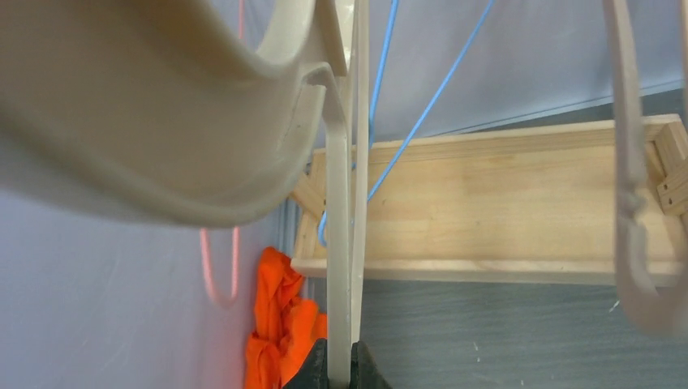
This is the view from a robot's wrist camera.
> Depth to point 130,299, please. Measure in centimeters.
Point 130,299 sits about 35.1 centimeters away.
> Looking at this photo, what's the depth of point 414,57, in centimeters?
Depth: 61.1 centimeters.
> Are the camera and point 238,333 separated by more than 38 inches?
No
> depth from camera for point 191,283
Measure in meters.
It's roughly 0.430 meters from the lens.
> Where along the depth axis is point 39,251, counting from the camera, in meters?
Looks like 0.279 meters.
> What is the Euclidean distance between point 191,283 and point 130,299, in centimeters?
Around 8.4 centimeters.
